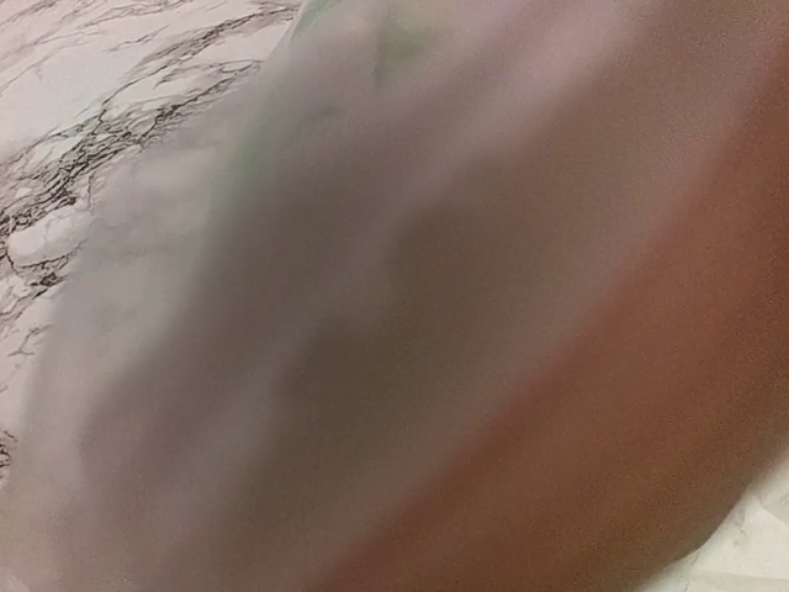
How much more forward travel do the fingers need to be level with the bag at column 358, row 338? 1.5 inches
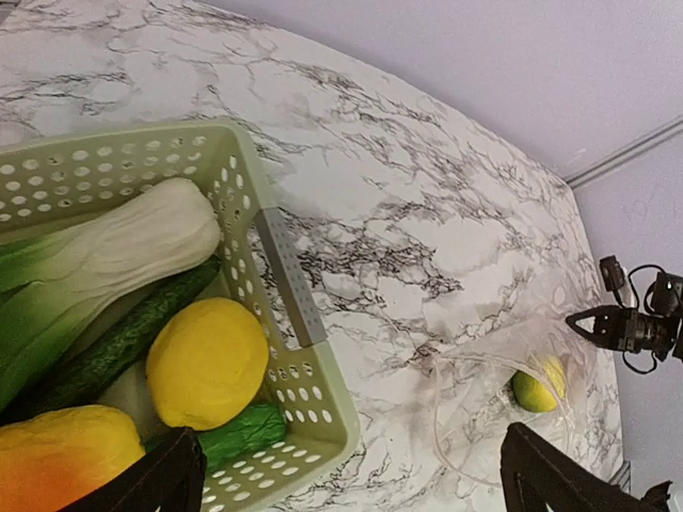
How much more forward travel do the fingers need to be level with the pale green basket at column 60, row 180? 4.1 inches
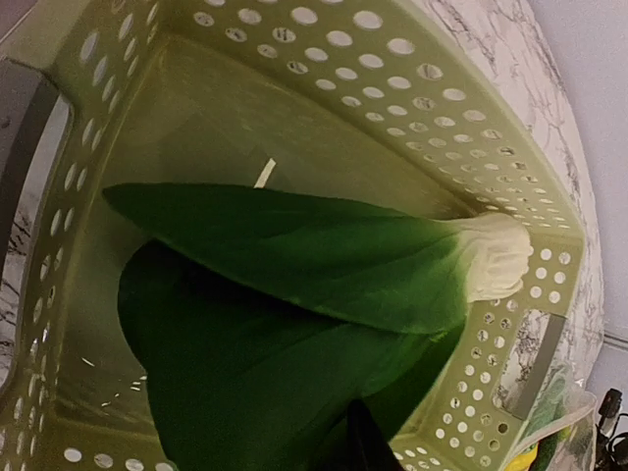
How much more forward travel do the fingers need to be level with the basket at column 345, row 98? 3.6 inches
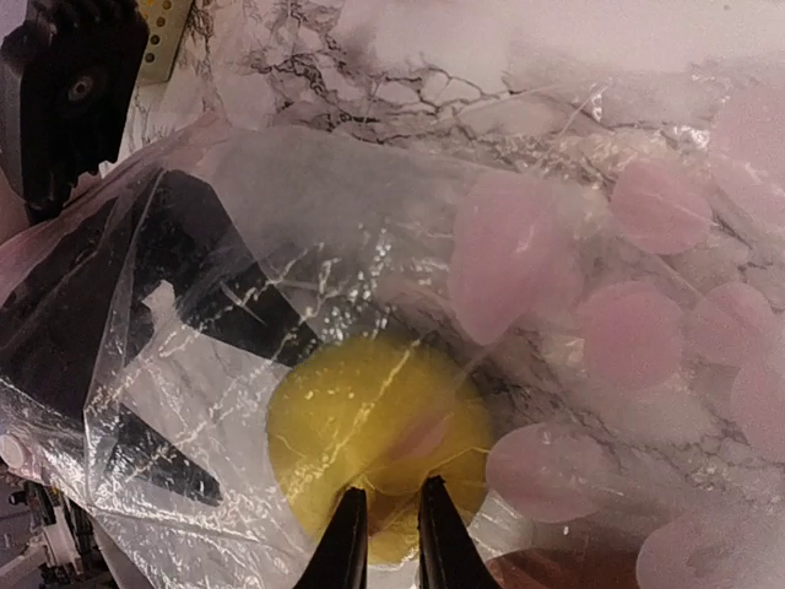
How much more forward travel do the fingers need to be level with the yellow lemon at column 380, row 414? 0.9 inches
